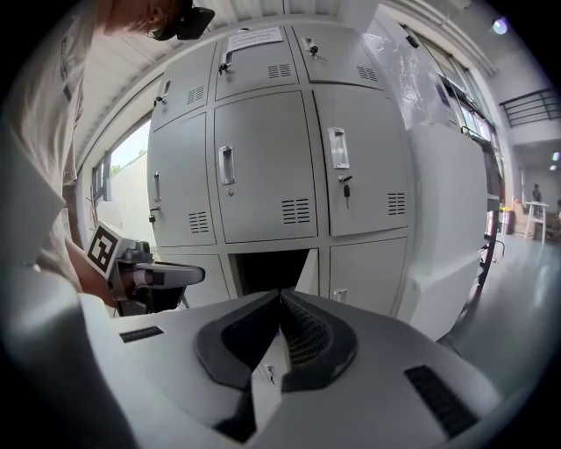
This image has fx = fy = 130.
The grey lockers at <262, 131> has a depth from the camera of 310 mm.
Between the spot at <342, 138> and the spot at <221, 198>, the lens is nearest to the spot at <342, 138>.
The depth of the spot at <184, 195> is 354 mm.
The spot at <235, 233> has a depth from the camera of 360 mm.
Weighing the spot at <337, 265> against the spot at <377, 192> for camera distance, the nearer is the spot at <377, 192>.
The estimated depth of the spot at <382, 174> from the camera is 289 mm.
